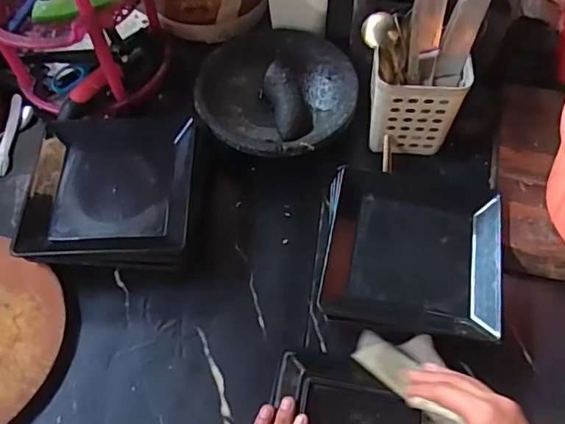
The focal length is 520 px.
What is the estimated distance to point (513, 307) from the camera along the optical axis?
0.604 meters

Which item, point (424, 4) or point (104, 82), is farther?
point (104, 82)

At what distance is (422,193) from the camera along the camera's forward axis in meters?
0.669

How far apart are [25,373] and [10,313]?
0.074 m

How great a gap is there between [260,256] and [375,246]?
0.142m

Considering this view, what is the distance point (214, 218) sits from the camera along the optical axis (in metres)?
0.676

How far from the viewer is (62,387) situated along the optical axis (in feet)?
1.831

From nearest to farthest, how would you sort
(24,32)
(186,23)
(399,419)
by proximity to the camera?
(399,419), (24,32), (186,23)

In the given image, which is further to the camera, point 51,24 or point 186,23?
point 186,23

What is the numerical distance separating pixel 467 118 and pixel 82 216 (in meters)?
0.528

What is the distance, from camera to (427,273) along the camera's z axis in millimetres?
602

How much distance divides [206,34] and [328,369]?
0.555 metres

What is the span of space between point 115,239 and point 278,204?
0.688 feet

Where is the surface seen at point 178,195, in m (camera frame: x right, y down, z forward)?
(-0.124, -0.020, 0.617)

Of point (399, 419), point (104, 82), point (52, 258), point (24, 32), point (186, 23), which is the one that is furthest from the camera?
point (186, 23)

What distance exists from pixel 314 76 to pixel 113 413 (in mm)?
507

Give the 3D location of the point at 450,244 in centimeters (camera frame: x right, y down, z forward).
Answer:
(20.2, 3.8, 62.1)

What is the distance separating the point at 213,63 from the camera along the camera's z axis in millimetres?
739

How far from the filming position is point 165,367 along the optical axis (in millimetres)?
571

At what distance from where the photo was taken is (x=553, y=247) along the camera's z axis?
60.6 centimetres

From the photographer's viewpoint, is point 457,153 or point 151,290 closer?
point 151,290

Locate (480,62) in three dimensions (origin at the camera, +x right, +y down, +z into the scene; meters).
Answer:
(0.281, -0.211, 0.734)

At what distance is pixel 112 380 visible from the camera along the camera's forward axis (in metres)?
0.563
